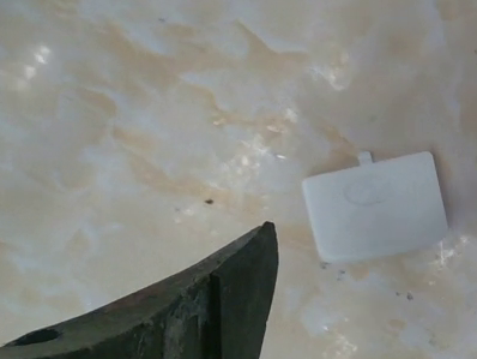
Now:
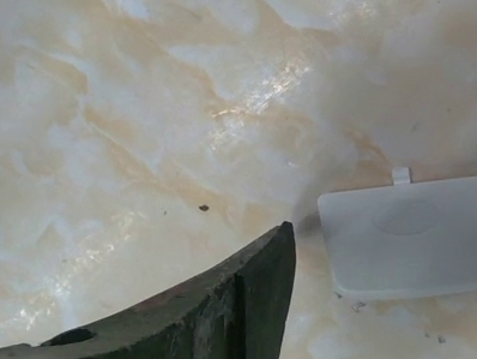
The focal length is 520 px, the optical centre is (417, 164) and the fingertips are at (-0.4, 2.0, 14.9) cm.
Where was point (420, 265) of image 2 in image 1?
[385, 229]
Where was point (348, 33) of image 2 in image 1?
[316, 52]
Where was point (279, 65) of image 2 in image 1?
[266, 81]
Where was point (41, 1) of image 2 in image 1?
[82, 47]
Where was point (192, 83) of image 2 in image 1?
[199, 101]
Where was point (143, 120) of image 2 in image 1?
[160, 134]
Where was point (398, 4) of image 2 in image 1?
[351, 28]
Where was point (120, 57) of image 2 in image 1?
[143, 85]
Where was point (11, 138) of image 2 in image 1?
[50, 160]
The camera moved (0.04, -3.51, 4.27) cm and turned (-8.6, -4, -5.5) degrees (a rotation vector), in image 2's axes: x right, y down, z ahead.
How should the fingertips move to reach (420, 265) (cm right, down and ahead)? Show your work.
In image 1: (385, 229)
Lens distortion: small
Without the rotation = (385, 229) rotated by (8.6, 4, 5.5) degrees = (419, 149)
Parallax in y = 149 − 265 = -116 px
Pixels from centre = 149 − 164 = -15 px
Depth = (focal length × move down − pixels from centre × move ahead) / parallax = (520 × (-3.51) − (-15) × 4.27) / (-116) = (-1825.2 − (-64.05)) / (-116) = -1761.15 / (-116) = 15.2 cm
Right of the camera = (x − centre x) × depth / focal length = (420 − 417) × 15.2 / 520 = 0.1 cm
Down from the camera = (y − centre y) × depth / focal length = (265 − 164) × 15.2 / 520 = 3.0 cm
From the fingertips = (right, down, depth) − fingertips = (0.1, 3.0, 15.2) − (-0.4, 2.0, 14.9) = (0.5, 1.0, 0.3) cm
Between the fingers? yes
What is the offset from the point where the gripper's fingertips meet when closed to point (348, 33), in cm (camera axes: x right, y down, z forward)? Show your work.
In image 1: (316, 52)
Lens distortion: small
Without the rotation = (316, 52) rotated by (8.6, 4, 5.5) degrees = (365, -39)
Parallax in y = -39 − 33 = -72 px
Pixels from centre = -39 − 164 = -203 px
Depth = (focal length × move down − pixels from centre × move ahead) / parallax = (520 × (-3.51) − (-203) × 4.27) / (-72) = (-1825.2 − (-866.81)) / (-72) = -958.39 / (-72) = 13.3 cm
Right of the camera = (x − centre x) × depth / focal length = (348 − 417) × 13.3 / 520 = -1.8 cm
Down from the camera = (y − centre y) × depth / focal length = (33 − 164) × 13.3 / 520 = -3.4 cm
From the fingertips = (right, down, depth) − fingertips = (-1.8, -3.4, 13.3) − (-0.4, 2.0, 14.9) = (-1.4, -5.4, -1.6) cm
Between the fingers? no
